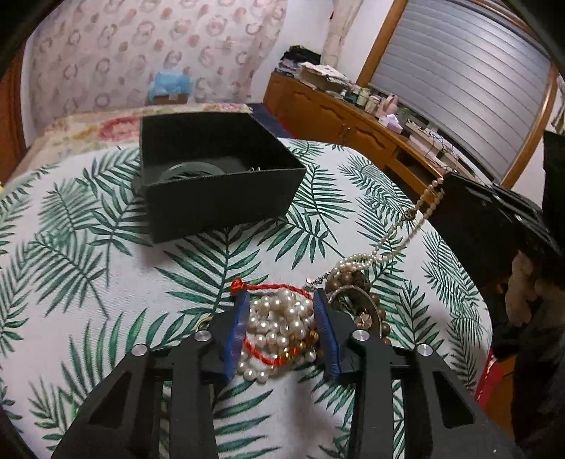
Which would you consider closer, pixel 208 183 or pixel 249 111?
pixel 208 183

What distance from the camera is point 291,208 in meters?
0.224

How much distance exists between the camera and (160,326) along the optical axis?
112mm

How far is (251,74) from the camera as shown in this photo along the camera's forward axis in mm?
1618

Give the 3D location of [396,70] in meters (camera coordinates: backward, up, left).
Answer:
(-1.206, 1.416, -0.948)

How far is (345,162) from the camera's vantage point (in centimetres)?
35.9

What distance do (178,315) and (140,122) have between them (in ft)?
0.583

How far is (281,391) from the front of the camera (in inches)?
4.37

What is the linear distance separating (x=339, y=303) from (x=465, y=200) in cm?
13.3

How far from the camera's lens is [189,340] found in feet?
0.238

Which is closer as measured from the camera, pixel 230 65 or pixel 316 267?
pixel 316 267

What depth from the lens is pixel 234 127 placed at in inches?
9.00

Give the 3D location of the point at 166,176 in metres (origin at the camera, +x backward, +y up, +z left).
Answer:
(-0.188, 0.063, 0.115)

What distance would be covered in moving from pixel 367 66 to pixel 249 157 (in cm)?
196.5

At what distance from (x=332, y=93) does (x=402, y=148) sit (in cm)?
74.1

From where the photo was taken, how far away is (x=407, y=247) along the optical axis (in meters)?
0.256

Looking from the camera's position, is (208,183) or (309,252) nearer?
(208,183)
